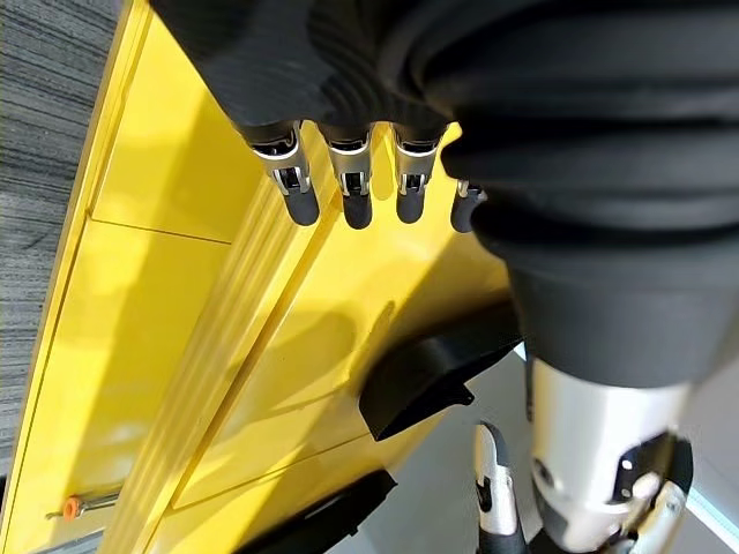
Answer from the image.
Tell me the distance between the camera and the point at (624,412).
roughly 7.3 cm
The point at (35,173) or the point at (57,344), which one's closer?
the point at (57,344)
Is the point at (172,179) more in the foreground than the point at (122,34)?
no
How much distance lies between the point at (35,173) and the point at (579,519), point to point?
roughly 78.2 cm
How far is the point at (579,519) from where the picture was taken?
roughly 9.9 cm
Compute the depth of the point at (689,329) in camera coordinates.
roughly 5.8 cm
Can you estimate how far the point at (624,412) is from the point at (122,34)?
roughly 52.7 cm
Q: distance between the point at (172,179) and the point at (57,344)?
roughly 25.1 cm
